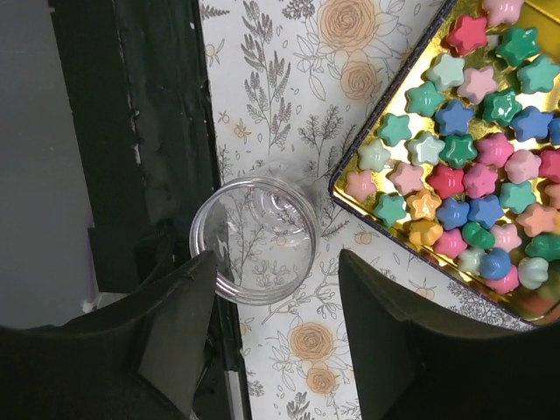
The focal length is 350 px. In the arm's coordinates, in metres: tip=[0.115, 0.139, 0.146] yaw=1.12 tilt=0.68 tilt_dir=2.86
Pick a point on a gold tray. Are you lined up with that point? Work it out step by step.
Gold tray: pixel (537, 306)
Spot straight below the gripper: (301, 205)
Error right in the image ~ 0.169 m
Error up in the image ~ -0.062 m
Image right, in the arm's axes = (cos(yaw), sin(yaw)) = (cos(1.12), sin(1.12)) = (0.436, 0.900)
Image up, in the arm's axes = (-sin(yaw), cos(yaw)) = (-0.900, 0.436)
Move = error right * image right + error up * image up = 0.169 * (0.436, 0.900) + (-0.062) * (-0.900, 0.436) = (0.129, 0.125) m
Target = tip + move = (0.115, 0.139) + (0.129, 0.125) = (0.244, 0.264) m
Length of the move = sqrt(0.129**2 + 0.125**2) = 0.180 m
Lined up (within 0.02 m)? 0.180 >= 0.02, so no
